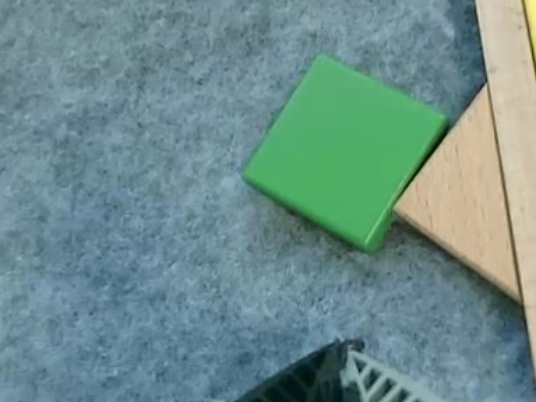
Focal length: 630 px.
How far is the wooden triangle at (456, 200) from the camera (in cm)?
13.6
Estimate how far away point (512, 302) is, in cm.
14.1
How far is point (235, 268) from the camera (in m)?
0.159
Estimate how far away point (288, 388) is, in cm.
11.7
